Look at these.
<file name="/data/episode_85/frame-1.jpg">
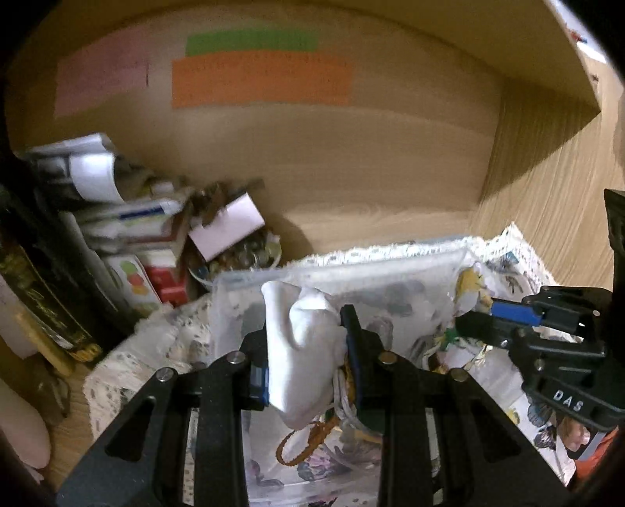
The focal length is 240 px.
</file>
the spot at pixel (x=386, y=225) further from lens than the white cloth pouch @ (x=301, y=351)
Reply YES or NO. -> YES
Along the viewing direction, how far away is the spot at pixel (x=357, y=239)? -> 0.378 m
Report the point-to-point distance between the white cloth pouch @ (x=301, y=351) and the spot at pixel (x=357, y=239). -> 0.309 m
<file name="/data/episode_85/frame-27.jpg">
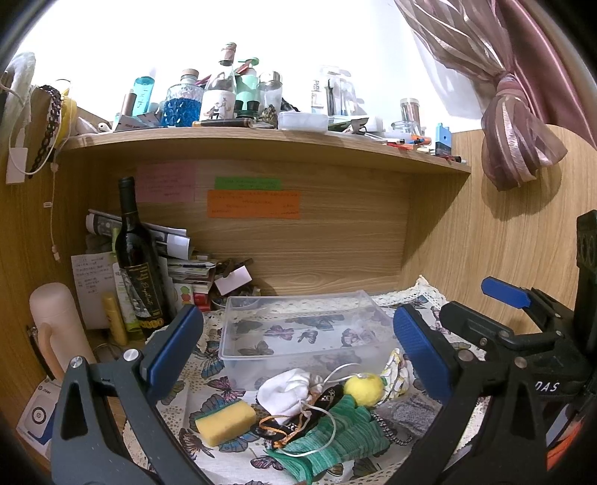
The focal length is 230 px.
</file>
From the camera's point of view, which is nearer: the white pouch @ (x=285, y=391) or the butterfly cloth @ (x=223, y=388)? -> the white pouch
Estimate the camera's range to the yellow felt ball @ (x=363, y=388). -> 0.217 m
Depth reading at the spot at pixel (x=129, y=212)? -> 0.275 m
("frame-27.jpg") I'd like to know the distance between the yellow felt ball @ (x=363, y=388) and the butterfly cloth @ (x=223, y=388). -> 0.187 m
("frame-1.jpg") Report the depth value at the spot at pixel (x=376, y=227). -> 0.375 m
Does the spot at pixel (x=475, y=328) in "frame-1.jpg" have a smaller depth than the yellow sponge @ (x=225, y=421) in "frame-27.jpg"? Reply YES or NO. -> YES
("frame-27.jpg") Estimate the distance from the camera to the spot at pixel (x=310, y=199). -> 0.528 m
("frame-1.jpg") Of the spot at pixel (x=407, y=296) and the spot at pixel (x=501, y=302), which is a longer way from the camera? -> the spot at pixel (x=407, y=296)
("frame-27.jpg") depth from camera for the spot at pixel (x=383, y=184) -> 0.563 m
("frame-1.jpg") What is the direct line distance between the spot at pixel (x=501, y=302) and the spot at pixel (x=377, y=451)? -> 0.143 m
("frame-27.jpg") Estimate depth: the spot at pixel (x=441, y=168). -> 0.379 m
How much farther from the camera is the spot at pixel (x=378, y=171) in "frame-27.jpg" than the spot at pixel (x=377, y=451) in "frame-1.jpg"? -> 0.418 m
